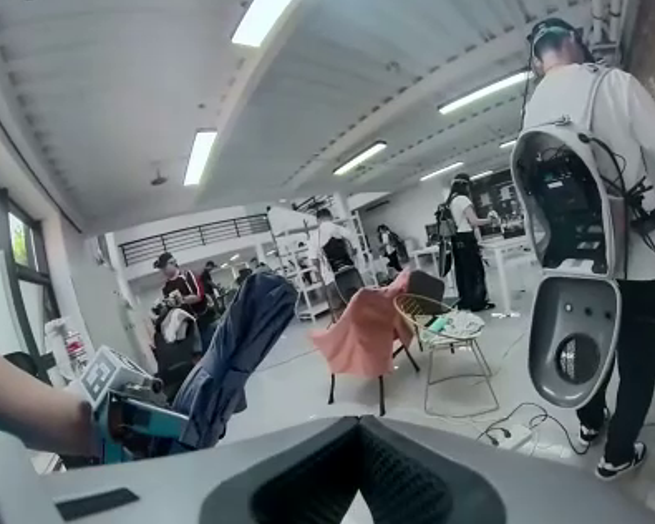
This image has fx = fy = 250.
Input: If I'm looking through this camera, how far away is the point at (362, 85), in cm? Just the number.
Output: 268.6
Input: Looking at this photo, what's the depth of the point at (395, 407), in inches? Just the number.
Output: 58.8
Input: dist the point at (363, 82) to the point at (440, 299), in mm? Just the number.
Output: 2544
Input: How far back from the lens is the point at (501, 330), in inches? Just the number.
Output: 77.8
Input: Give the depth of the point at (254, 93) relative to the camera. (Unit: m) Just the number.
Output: 2.400
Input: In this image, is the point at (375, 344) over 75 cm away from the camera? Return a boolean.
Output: true
